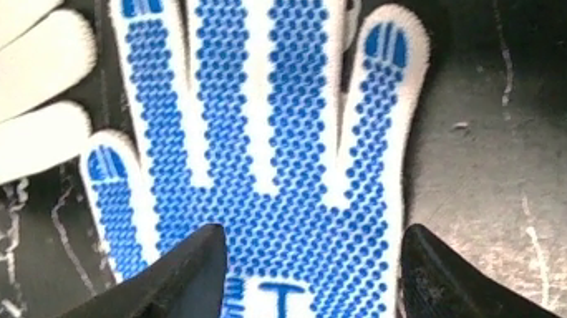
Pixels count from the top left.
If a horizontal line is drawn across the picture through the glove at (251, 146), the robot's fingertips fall below it.
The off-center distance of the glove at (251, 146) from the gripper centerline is 2.3 centimetres left.
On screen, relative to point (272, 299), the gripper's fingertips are higher.
